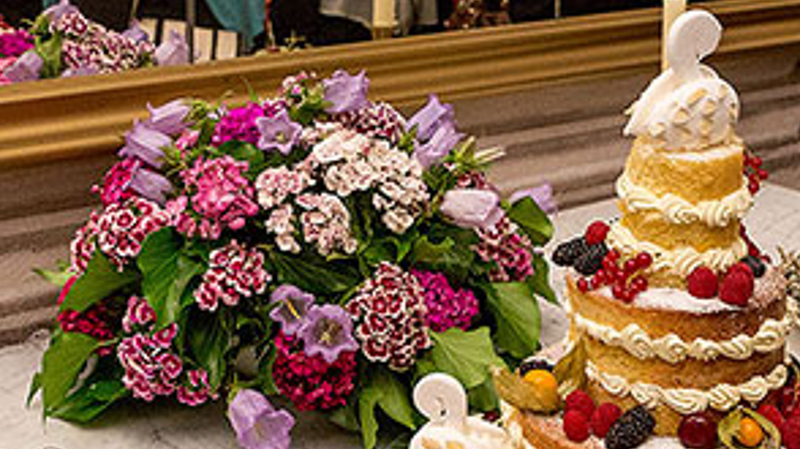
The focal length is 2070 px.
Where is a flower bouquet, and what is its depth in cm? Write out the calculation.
Location: (295, 265)
Edge pixels: (61, 297), (545, 232)
Size in pixels = sqrt((545 - 61)^2 + (297 - 232)^2) = 488 px
Real size: about 39.8 cm
Depth = focal length * real size / size in pixels = 2070 * 39.8 / 488 = 168.8 cm
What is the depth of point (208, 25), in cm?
195.2
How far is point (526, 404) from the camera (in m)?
1.474
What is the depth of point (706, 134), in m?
1.385
